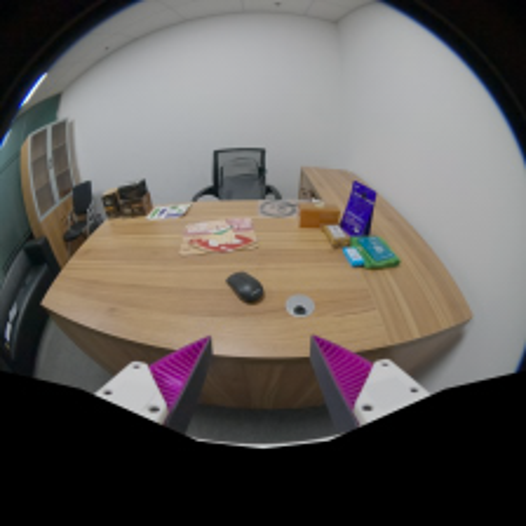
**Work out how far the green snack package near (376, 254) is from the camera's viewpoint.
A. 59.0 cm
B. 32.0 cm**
A

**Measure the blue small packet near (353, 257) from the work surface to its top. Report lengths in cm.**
2.1 cm

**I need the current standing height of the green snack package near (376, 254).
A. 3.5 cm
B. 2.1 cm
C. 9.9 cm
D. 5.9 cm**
A

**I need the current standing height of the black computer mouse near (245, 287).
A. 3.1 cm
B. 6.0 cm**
A

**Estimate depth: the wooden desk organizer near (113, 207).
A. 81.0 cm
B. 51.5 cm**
A

